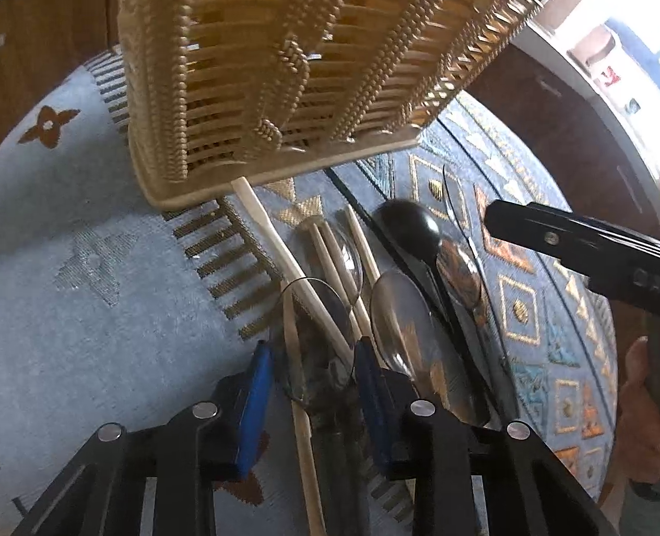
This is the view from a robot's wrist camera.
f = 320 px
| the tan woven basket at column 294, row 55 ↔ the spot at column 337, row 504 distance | 15.4 centimeters |
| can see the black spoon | yes |
